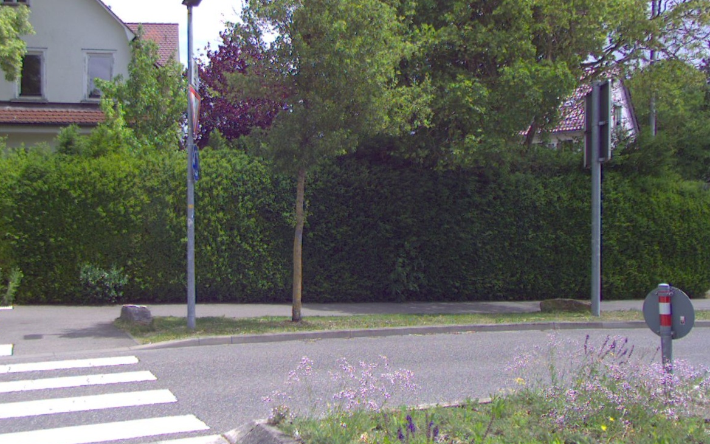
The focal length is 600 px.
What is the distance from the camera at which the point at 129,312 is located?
10044mm

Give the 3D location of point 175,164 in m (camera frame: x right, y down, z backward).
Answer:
(-4.16, -1.30, -13.56)

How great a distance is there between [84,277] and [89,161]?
8.43 ft

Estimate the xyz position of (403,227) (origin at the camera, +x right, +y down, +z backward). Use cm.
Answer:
(118, 14, -1508)

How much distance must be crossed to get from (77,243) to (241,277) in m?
3.81

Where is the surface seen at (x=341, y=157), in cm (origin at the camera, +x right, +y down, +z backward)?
(-35, -151, -1487)

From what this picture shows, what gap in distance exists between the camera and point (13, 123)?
57.6 feet

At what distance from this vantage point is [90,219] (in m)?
13.0

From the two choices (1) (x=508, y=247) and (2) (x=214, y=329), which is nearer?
(2) (x=214, y=329)

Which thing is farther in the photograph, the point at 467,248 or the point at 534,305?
the point at 467,248

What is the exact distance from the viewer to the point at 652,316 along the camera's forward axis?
17.7ft

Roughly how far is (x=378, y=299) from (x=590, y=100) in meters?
5.96

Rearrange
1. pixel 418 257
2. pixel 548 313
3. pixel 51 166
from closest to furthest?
pixel 548 313 < pixel 51 166 < pixel 418 257

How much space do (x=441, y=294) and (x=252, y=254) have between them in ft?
16.1

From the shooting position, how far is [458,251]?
15.6 metres

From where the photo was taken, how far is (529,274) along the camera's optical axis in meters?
16.2

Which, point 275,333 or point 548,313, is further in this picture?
point 548,313

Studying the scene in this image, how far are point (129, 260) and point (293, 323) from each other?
18.2 feet

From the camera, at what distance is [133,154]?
13745 millimetres

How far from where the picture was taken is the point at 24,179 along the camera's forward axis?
12.7 metres

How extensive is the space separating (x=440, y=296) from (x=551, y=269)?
3.19 m

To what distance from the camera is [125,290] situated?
13377mm

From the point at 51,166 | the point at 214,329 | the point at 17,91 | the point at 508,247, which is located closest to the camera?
the point at 214,329
